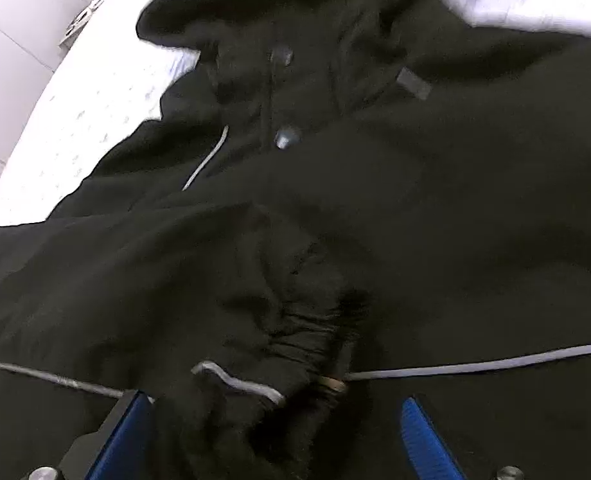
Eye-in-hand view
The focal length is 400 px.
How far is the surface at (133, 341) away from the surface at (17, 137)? 1.439 metres
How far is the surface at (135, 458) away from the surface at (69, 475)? 0.024 metres
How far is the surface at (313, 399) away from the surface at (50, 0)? 1.903 metres
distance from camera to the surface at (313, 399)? 0.109 metres
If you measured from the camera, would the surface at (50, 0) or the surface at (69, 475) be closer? the surface at (69, 475)
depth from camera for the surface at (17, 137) 1.142 metres
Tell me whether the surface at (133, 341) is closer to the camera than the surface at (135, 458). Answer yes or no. no
